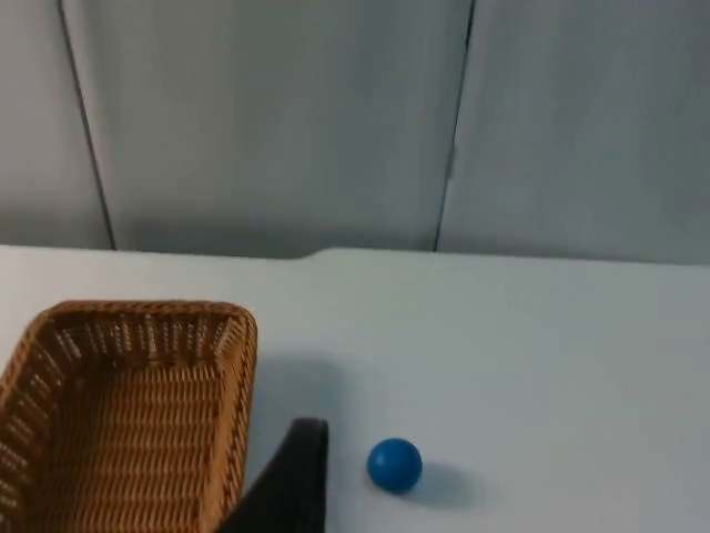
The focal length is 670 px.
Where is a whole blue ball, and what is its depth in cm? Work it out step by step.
Position in the image: (394, 464)
Endpoints: (368, 456), (421, 474)
Apparent size = √((421 − 368)² + (474 − 456)²) = 56 px
True size ≈ 4.3 cm
Depth = focal length × true size / apparent size = 670 × 4.3 / 56 = 51.4 cm
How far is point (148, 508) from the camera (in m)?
0.512
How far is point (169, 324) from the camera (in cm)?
60.4
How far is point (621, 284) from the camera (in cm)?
75.9
